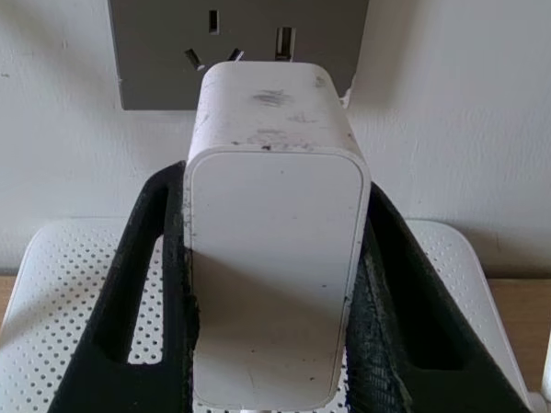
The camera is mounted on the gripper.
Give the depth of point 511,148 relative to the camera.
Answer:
24.2 cm.
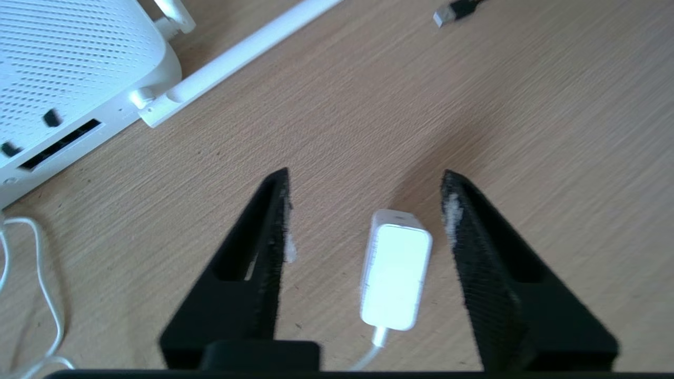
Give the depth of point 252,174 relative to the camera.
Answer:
24.2 cm.
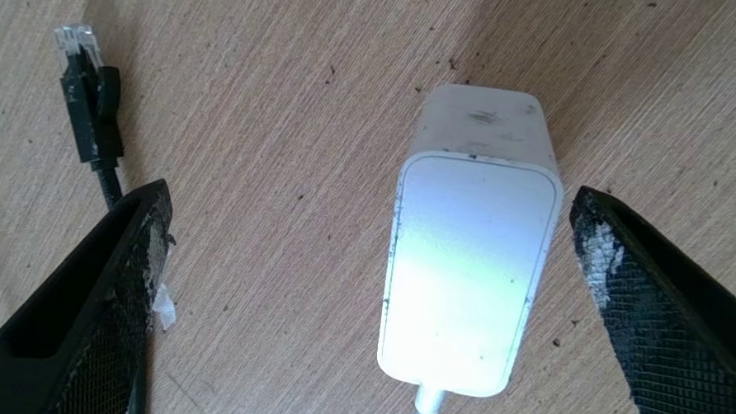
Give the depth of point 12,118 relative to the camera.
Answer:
16.3 cm.
